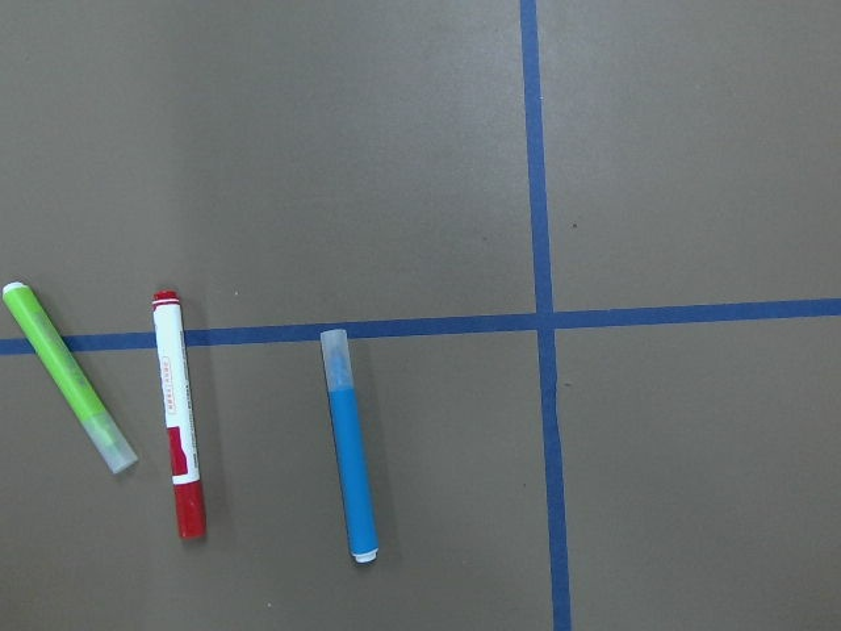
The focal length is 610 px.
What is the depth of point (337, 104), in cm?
38.0
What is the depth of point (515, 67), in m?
0.377
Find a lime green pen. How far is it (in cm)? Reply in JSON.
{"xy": [103, 433], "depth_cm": 35.7}
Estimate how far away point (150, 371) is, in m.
0.371
